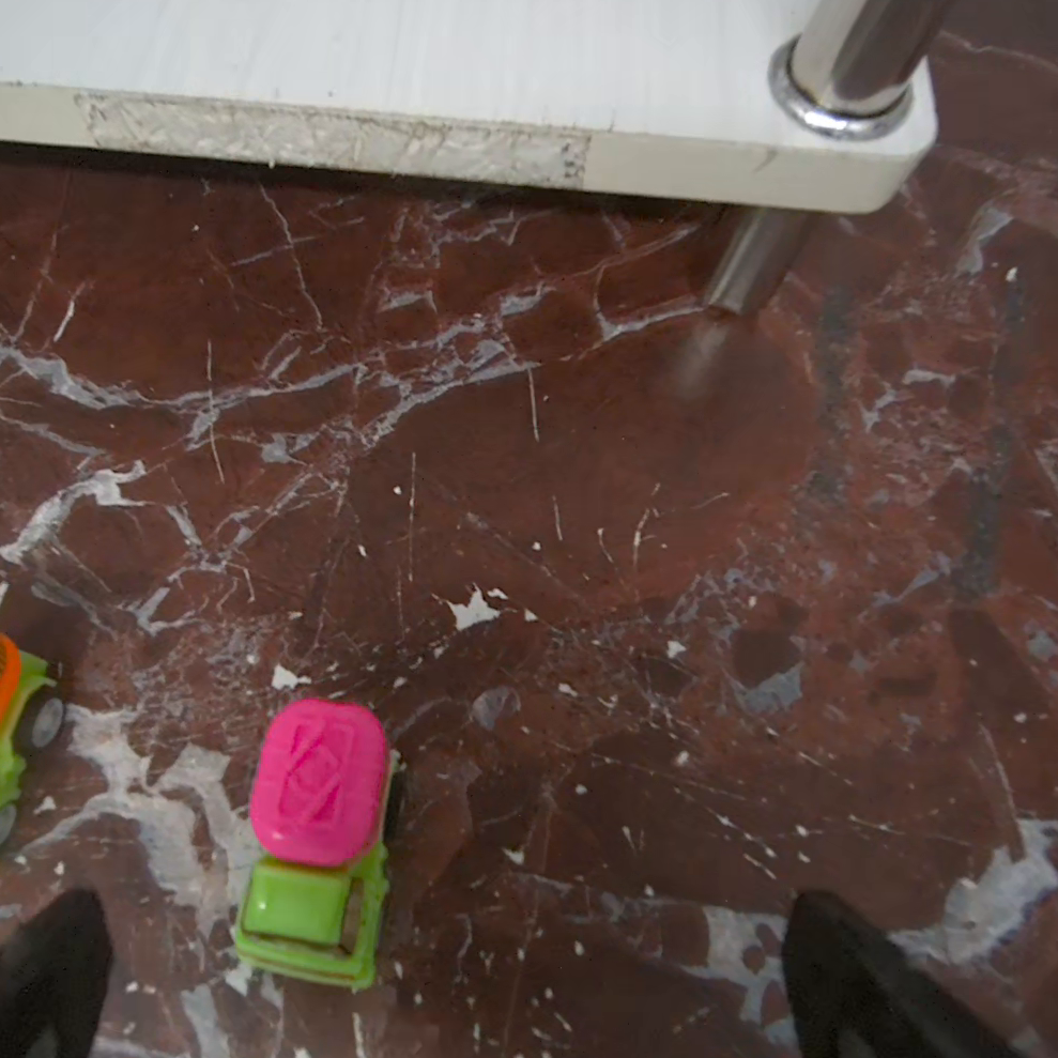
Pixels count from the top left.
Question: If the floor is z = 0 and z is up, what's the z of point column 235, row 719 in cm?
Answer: 0.0cm.

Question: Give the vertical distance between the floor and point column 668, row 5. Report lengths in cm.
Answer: 6.6cm.

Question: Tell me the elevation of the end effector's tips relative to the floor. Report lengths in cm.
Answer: 7.7cm.

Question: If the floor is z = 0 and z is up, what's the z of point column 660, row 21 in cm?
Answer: 6.6cm.

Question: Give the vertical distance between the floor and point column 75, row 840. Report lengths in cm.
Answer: 0.0cm.

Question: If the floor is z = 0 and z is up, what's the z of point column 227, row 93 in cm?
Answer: 6.6cm.

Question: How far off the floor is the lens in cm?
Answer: 18.3cm.

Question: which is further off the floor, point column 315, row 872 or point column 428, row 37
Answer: Point column 428, row 37.

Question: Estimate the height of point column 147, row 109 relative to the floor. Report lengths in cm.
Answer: 6.2cm.

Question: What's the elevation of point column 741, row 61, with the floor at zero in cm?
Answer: 6.6cm.

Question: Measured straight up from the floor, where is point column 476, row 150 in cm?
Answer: 5.9cm.

